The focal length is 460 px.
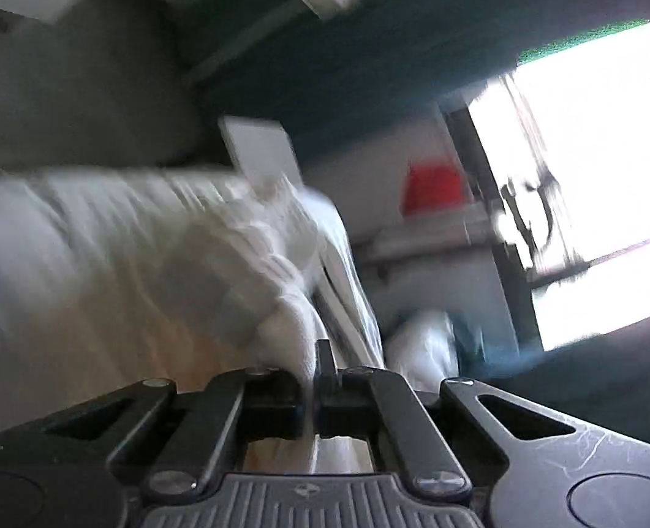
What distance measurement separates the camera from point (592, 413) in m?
1.560

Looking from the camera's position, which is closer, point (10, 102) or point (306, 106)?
point (10, 102)

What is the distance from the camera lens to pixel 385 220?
1768 millimetres

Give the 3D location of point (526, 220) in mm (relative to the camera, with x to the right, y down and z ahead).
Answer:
(616, -128, 1310)

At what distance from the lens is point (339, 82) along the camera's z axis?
1630mm

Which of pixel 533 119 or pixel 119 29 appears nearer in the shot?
pixel 119 29

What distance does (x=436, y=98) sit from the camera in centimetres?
155.8

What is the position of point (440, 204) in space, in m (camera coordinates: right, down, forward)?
(0.385, -0.195, 1.489)

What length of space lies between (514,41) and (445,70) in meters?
0.293

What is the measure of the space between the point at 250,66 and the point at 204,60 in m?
0.210

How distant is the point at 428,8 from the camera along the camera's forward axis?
4.919 ft

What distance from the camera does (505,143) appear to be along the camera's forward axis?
1.729 metres

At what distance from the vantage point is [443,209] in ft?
4.716

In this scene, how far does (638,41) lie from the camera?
1.465 metres

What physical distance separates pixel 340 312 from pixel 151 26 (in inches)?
65.61

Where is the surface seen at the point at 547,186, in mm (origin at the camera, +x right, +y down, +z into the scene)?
(691, -232, 1297)

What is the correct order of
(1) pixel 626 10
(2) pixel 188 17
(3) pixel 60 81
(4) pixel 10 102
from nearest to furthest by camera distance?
1. (4) pixel 10 102
2. (3) pixel 60 81
3. (1) pixel 626 10
4. (2) pixel 188 17

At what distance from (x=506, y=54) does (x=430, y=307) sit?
3.277 ft

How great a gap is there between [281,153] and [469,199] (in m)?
0.654

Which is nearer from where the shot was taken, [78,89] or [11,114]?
[11,114]

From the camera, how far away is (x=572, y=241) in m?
1.737

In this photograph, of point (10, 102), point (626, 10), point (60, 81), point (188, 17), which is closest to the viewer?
point (10, 102)

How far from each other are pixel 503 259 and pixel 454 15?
3.190 feet
